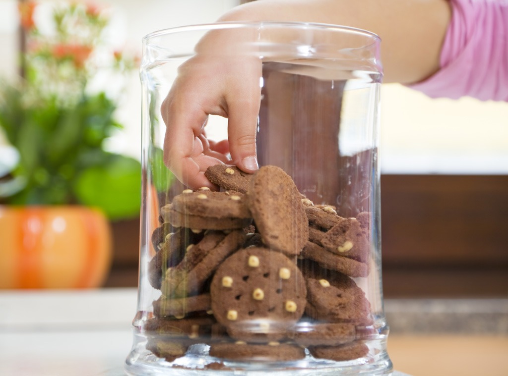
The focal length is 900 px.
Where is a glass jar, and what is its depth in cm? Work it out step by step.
Pixel: (270, 217)
Edge pixels: (247, 372), (288, 25)
Span in pixels = √((288 - 247)² + (372 - 25)²) = 349 px
Actual span ≈ 21.4 cm
Distance from the camera = focal length × actual span / span in pixels = 900 × 21.4 / 349 = 55.2 cm
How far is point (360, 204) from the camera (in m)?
0.600
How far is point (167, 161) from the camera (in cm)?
58.3
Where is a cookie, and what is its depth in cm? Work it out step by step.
Pixel: (258, 294)
Edge pixels: (210, 291), (304, 298)
Span in pixels = √((304 - 210)² + (298 - 291)²) = 94 px
Actual span ≈ 5.4 cm
Distance from the camera = focal length × actual span / span in pixels = 900 × 5.4 / 94 = 51.7 cm
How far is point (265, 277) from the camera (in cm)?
51.7
